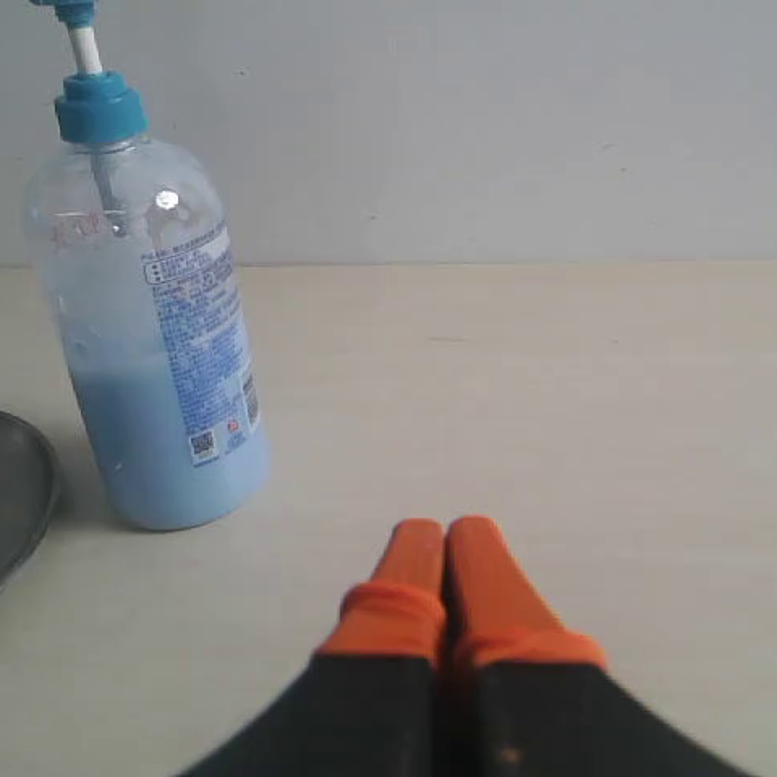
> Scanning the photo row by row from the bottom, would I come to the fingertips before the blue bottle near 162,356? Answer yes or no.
Yes.
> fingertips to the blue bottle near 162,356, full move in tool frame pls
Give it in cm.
13 cm left / 5 cm down / 25 cm forward.
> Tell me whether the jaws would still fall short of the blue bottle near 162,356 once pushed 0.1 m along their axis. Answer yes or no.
Yes.
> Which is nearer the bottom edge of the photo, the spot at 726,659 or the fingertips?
The spot at 726,659.
